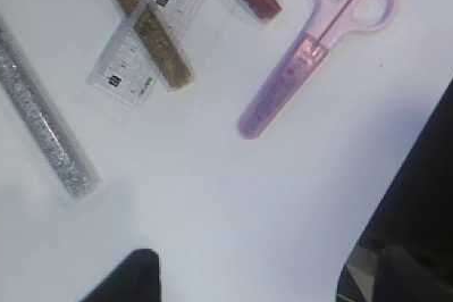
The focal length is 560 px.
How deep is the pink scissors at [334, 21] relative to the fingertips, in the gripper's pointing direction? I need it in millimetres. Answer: 223 mm
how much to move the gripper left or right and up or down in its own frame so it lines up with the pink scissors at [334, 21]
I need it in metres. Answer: right 0.040 m, up 0.021 m
